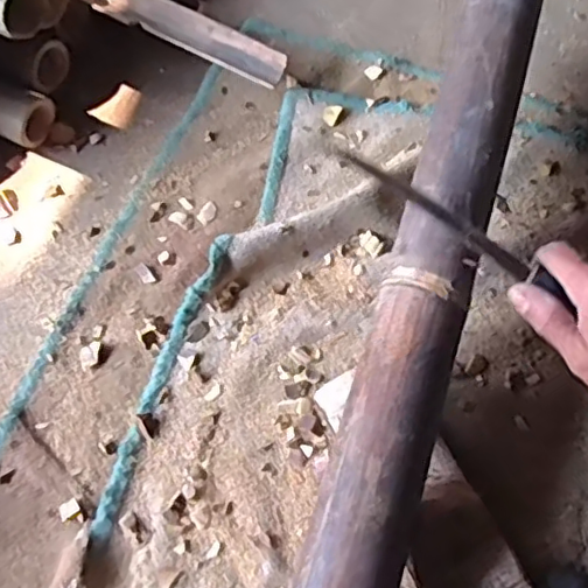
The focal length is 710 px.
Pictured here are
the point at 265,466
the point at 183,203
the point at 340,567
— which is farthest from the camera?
the point at 183,203

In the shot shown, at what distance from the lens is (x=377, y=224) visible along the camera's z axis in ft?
2.096

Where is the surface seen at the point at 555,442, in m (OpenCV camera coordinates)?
(0.217, 0.121, 0.583)

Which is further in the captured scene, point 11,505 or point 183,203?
point 183,203

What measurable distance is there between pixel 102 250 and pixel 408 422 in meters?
0.341

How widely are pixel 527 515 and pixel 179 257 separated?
369 mm

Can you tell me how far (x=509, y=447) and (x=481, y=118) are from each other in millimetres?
268

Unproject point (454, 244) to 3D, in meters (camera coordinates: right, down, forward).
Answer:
(0.117, -0.037, 0.508)

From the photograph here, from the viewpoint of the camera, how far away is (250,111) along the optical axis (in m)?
0.710

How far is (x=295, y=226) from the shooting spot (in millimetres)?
628

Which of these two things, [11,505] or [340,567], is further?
[11,505]

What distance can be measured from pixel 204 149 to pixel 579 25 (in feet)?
1.354

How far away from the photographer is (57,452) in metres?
0.611

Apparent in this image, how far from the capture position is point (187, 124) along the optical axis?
27.90 inches

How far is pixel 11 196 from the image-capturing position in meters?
0.697

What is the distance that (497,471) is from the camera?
57.2 centimetres

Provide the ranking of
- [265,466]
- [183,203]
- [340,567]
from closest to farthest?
[340,567]
[265,466]
[183,203]

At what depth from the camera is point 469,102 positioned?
0.549 meters

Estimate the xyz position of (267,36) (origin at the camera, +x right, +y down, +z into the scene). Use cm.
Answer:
(-2.7, -27.5, 73.7)

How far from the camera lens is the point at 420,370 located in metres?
0.497

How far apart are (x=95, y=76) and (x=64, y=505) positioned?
0.420m

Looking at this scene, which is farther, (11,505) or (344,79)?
(344,79)

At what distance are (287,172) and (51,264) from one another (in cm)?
23.5
